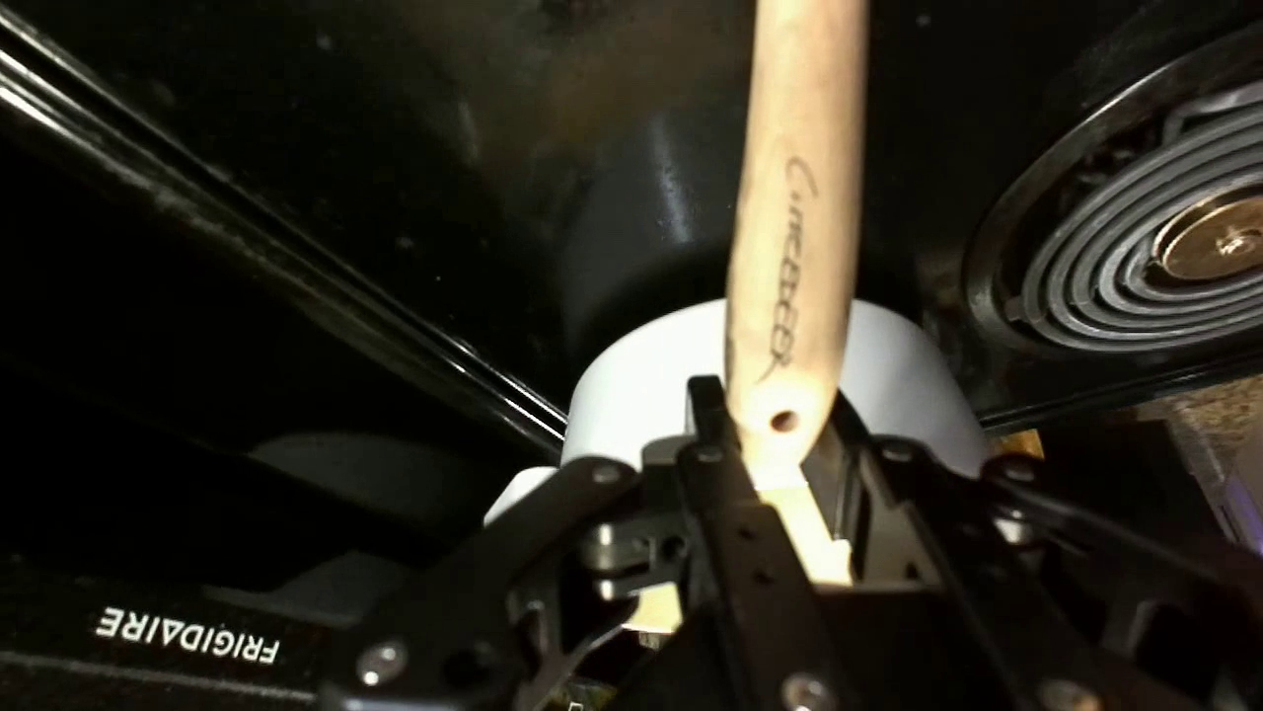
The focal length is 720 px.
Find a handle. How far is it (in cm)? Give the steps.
Location: (795, 243)
Edges: (735, 235), (857, 248)
Size in pixels = sqrt((857 - 735)**2 + (248 - 235)**2) = 123 px
Physical size ~ 2.4 cm
Depth = focal length * physical size / size in pixels = 720 * 2.4 / 123 = 14.0 cm
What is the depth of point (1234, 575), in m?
0.096
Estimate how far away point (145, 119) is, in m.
0.267
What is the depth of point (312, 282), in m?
0.329
